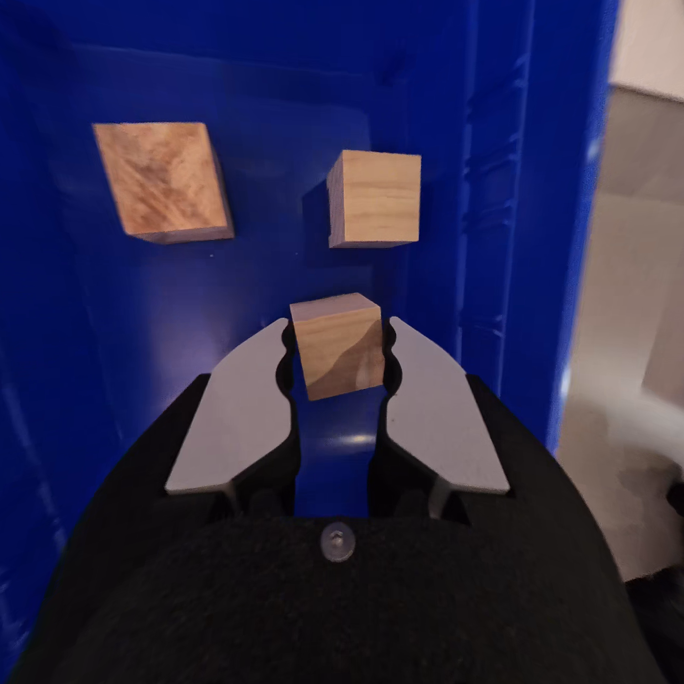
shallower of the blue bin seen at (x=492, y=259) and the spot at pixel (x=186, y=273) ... The blue bin seen at (x=492, y=259)
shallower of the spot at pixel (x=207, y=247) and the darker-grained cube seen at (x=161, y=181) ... The darker-grained cube seen at (x=161, y=181)
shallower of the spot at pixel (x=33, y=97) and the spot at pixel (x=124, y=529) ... The spot at pixel (x=124, y=529)
